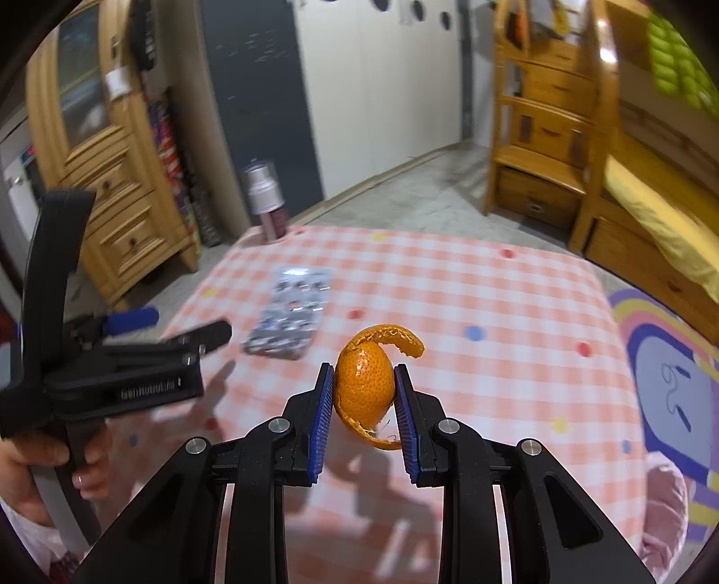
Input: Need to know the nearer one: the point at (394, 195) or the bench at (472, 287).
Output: That would be the bench at (472, 287).
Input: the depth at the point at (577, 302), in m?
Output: 0.204 m or so.
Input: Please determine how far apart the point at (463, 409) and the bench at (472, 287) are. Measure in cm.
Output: Approximately 11.4 cm.
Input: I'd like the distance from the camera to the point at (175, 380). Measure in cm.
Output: 9.7 cm.
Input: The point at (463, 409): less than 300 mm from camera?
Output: yes
